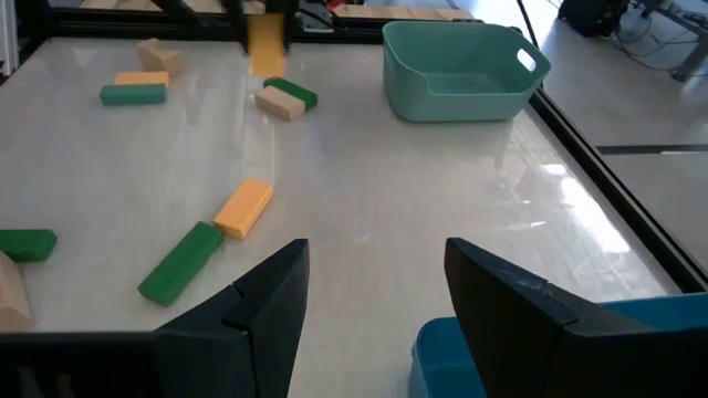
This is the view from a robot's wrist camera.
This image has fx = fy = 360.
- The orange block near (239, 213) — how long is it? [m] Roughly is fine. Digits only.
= 0.06
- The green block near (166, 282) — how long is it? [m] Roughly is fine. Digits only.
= 0.07
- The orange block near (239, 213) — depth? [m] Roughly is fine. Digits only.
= 0.33
